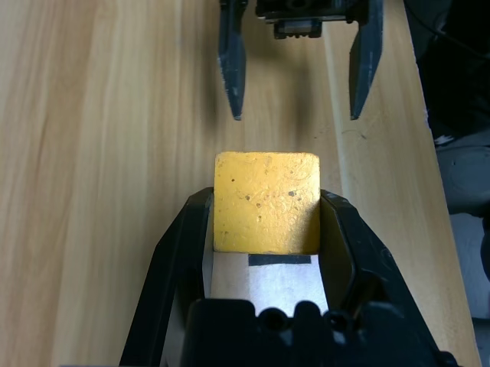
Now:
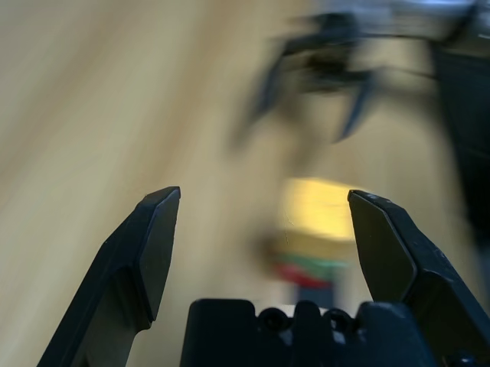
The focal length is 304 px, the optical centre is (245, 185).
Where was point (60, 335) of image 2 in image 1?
on the gripper
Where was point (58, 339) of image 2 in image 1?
on the gripper
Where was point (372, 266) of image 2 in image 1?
on the gripper
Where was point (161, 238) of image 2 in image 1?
on the gripper
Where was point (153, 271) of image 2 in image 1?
on the gripper
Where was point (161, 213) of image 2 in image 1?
on the gripper
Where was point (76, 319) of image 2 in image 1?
on the gripper
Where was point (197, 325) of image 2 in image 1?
on the gripper
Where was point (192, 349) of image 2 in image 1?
on the gripper
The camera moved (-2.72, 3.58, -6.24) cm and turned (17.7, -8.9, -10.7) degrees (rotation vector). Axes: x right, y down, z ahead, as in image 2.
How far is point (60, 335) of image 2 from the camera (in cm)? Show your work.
In image 1: it moves with the camera, so can't triangulate
Estimated depth ~ 6.2 cm
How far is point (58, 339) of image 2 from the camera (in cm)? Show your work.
In image 1: it moves with the camera, so can't triangulate
Estimated depth ~ 6.1 cm
